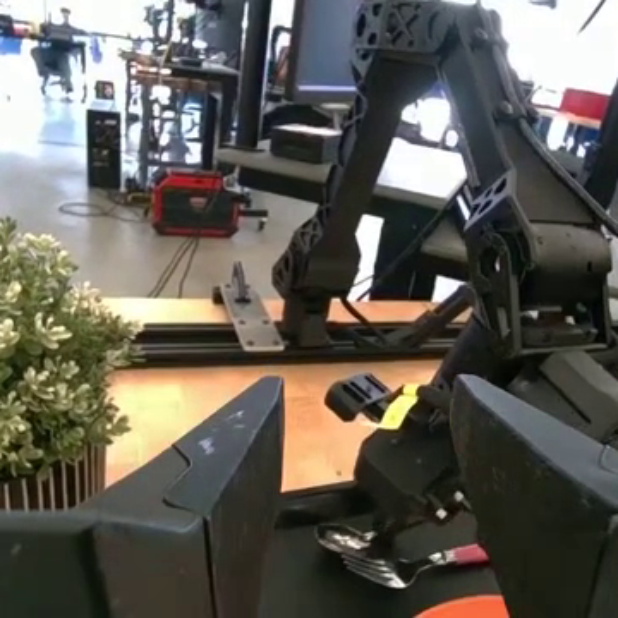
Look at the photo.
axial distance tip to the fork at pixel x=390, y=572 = 23.2cm
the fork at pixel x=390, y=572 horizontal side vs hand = Right
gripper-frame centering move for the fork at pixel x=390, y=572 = Right: 4.5cm and down: 27.2cm
